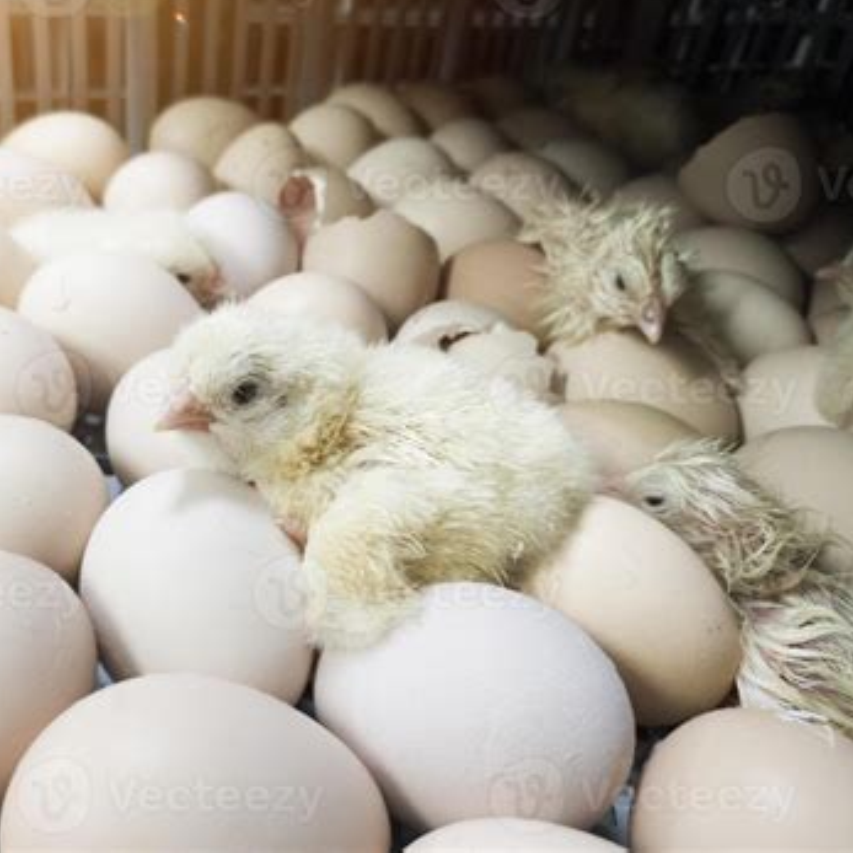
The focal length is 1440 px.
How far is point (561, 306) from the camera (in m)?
0.33
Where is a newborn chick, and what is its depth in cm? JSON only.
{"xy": [382, 463], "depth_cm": 25.2}
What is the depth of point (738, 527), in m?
0.26
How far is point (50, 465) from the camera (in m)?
0.26
